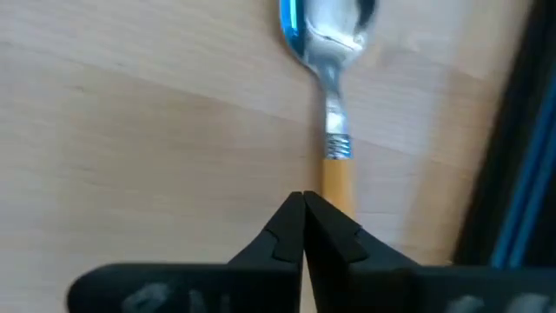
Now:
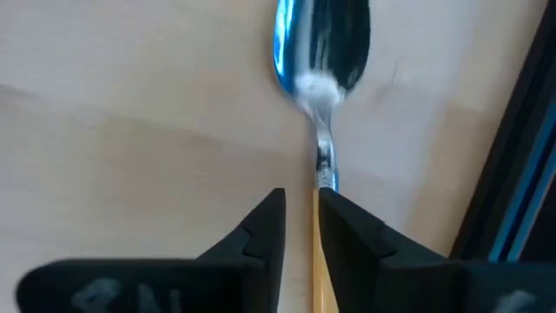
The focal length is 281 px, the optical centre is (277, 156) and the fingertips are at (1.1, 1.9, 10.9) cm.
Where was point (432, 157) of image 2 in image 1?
[438, 127]
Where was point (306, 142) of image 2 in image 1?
[314, 105]
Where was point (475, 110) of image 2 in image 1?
[479, 78]
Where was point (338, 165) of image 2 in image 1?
[349, 133]
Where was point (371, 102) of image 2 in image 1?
[379, 63]
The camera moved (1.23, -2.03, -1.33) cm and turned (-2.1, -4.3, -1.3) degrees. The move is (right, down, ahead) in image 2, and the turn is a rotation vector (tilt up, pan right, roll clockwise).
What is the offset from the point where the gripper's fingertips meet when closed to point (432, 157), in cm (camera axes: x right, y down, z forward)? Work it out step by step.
In image 1: (438, 127)
Lens distortion: small
Without the rotation = (438, 127) rotated by (2.1, 4.3, 1.3) degrees = (469, 119)
Shift in y = 119 - 157 = -38 px
Pixels from centre = 119 - 156 = -37 px
Depth = (focal length * move down - pixels from centre * move ahead) / shift = (281 * (-2.03) - (-37) * (-1.33)) / (-38) = (-570.43 - 49.21) / (-38) = -619.64 / (-38) = 16.3 cm
Right of the camera = (x - centre x) * depth / focal length = (432 - 277) * 16.3 / 281 = 9.0 cm
Down from the camera = (y - centre y) * depth / focal length = (157 - 156) * 16.3 / 281 = 0.1 cm
From the fingertips = (right, down, depth) - fingertips = (9.0, 0.1, 16.3) - (1.1, 1.9, 10.9) = (7.9, -1.8, 5.4) cm
Would closing now pinch that exact spot? no
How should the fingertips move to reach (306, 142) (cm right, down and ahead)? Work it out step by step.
In image 1: (314, 105)
Lens distortion: small
Without the rotation = (314, 105) rotated by (2.1, 4.3, 1.3) degrees = (337, 95)
Shift in y = 95 - 142 = -47 px
Pixels from centre = 95 - 156 = -61 px
Depth = (focal length * move down - pixels from centre * move ahead) / shift = (281 * (-2.03) - (-61) * (-1.33)) / (-47) = (-570.43 - 81.13) / (-47) = -651.56 / (-47) = 13.9 cm
Right of the camera = (x - centre x) * depth / focal length = (306 - 277) * 13.9 / 281 = 1.4 cm
Down from the camera = (y - centre y) * depth / focal length = (142 - 156) * 13.9 / 281 = -0.7 cm
From the fingertips = (right, down, depth) - fingertips = (1.4, -0.7, 13.9) - (1.1, 1.9, 10.9) = (0.3, -2.6, 3.0) cm
Would closing now pinch that exact spot? no
